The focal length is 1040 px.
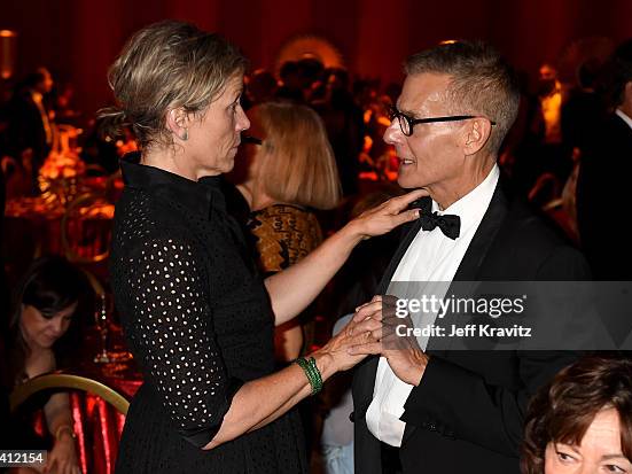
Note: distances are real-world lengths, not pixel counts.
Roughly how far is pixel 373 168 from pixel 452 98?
21.3ft

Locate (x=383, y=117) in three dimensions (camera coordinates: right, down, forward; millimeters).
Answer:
(642, -1132, 9819)

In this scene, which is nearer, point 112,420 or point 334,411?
point 112,420

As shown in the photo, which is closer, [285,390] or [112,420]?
[285,390]

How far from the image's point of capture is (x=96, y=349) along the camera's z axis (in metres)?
3.41

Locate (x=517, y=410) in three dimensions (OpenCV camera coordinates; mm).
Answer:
(355, 304, 1818)

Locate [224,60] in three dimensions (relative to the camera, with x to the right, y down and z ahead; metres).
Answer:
(-0.17, -0.32, 1.88)

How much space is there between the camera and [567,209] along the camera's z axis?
5.48 metres

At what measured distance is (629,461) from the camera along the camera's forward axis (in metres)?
1.60

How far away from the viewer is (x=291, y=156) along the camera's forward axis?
3221 mm

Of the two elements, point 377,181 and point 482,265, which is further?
point 377,181

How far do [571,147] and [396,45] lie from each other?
379 inches

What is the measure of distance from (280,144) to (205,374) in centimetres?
152

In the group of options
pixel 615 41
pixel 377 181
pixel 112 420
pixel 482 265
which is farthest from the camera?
pixel 615 41

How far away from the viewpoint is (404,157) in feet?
6.85

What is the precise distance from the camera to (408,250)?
2.23 m

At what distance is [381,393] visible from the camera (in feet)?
6.87

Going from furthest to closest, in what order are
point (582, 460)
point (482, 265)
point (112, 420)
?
point (112, 420)
point (482, 265)
point (582, 460)

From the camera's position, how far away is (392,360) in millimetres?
1878

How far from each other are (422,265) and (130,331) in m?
0.64

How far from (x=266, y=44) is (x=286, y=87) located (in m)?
9.38

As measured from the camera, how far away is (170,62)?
72.4 inches

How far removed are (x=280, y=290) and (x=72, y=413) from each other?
0.71 m
